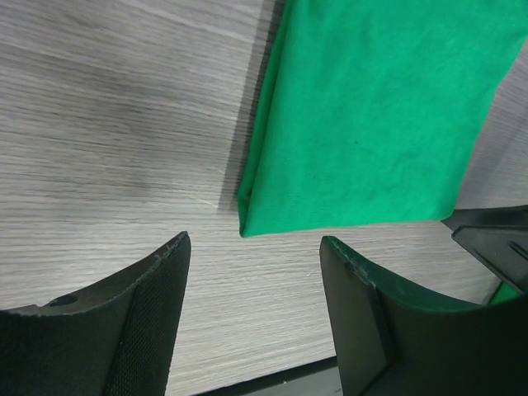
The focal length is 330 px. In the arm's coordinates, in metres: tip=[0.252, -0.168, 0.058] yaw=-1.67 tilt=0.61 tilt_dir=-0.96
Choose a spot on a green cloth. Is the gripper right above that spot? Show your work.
Green cloth: at (378, 88)
Spot straight below the gripper: (219, 197)
Error right in the image ≈ 0.094 m
Error up in the image ≈ 0.056 m
Image right, in the arm's axes = (cos(yaw), sin(yaw)) = (cos(-1.67), sin(-1.67)) = (-0.099, -0.995)
Image up, in the arm's axes = (-sin(yaw), cos(yaw)) = (0.995, -0.099)
Move = error right × image right + error up × image up = 0.094 × (-0.099, -0.995) + 0.056 × (0.995, -0.099) = (0.046, -0.099) m
Target = tip + move = (0.252, -0.168) + (0.046, -0.099) = (0.298, -0.267) m
Distance to move = √(0.046² + (-0.099)²) = 0.109 m
Lined up (within 0.02 m)? 0.109 ≥ 0.02, so no
